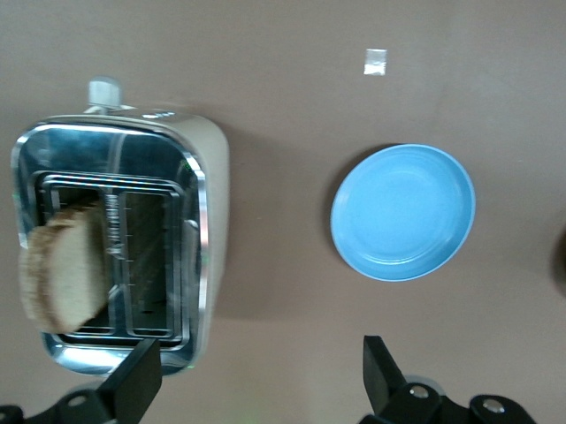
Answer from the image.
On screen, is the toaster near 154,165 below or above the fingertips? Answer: above
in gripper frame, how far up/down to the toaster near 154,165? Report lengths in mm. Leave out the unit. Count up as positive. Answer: 92
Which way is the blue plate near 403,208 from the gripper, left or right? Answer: right
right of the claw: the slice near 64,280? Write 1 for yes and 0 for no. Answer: 0
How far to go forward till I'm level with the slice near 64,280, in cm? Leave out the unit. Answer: 10.0
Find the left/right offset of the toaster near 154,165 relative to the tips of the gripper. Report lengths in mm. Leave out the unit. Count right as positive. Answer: -92
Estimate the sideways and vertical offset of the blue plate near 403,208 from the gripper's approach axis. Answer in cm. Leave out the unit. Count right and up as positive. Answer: 17.5, 4.5
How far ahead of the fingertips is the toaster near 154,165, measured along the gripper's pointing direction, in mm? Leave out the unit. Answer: 110
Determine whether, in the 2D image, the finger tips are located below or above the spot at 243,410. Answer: above
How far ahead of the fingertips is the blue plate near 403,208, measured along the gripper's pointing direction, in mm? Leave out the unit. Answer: 321
